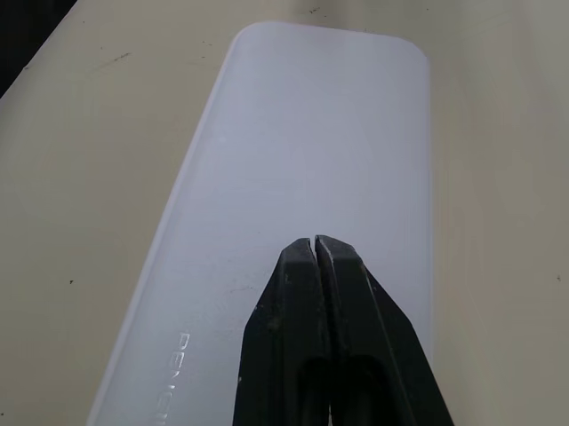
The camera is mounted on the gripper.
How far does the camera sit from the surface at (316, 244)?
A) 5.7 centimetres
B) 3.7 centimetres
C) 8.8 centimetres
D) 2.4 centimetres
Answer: C) 8.8 centimetres
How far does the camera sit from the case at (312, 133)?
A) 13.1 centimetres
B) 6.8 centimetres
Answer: A) 13.1 centimetres
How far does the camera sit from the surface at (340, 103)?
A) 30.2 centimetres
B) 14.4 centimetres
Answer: B) 14.4 centimetres
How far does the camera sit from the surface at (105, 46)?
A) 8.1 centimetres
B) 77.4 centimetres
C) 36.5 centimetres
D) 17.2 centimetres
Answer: D) 17.2 centimetres
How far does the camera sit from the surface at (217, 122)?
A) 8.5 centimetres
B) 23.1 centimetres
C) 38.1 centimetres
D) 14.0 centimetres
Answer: D) 14.0 centimetres
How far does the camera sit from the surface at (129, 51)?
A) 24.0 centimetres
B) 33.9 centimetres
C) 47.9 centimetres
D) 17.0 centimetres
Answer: D) 17.0 centimetres
